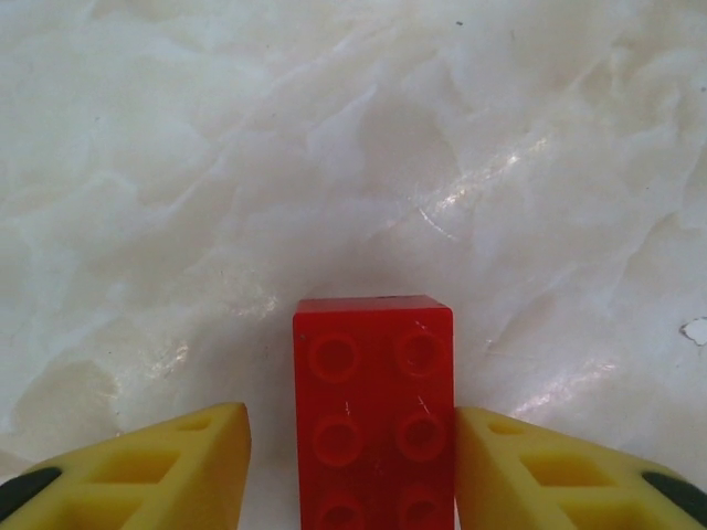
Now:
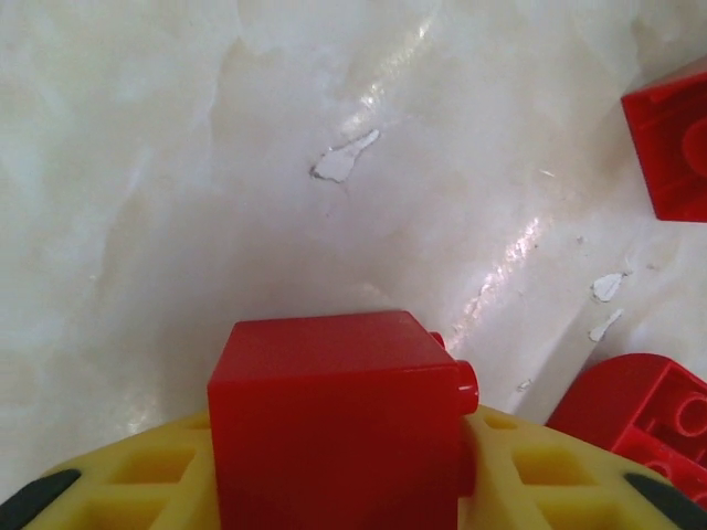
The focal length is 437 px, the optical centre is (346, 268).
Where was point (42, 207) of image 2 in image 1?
[478, 275]
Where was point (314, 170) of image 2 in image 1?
[684, 330]
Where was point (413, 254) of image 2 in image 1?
out of view
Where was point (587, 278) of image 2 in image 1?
out of view
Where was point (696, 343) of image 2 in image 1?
out of view
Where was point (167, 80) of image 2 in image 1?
[611, 220]
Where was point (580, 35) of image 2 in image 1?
out of view
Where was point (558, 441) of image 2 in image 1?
on the gripper
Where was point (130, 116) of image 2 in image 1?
[573, 236]
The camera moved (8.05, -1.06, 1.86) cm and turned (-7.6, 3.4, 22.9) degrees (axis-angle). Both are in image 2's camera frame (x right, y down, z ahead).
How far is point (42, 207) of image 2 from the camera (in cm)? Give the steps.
In image 1: (478, 275)
Lens distortion: small
With the camera's turn undone = (478, 275) rotated by (7.6, -3.4, -22.9) degrees = (433, 172)
Disparity in x = 433 - 42 = 391 px
Pixels from centre = 433 - 346 = 87 px
Depth = (focal length * move right - pixels from centre * move ahead) / disparity = (437 * 8.05 - 87 * 1.86) / 391 = (3517.85 - 161.82) / 391 = 3356.03 / 391 = 8.6 cm
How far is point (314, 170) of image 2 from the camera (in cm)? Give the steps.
In image 1: (684, 330)
Lens distortion: small
With the camera's turn undone = (684, 330) rotated by (7.6, -3.4, -22.9) degrees = (634, 145)
Disparity in x = 634 - 314 = 320 px
Pixels from centre = 634 - 346 = 288 px
Depth = (focal length * move right - pixels from centre * move ahead) / disparity = (437 * 8.05 - 288 * 1.86) / 320 = (3517.85 - 535.68) / 320 = 2982.17 / 320 = 9.3 cm
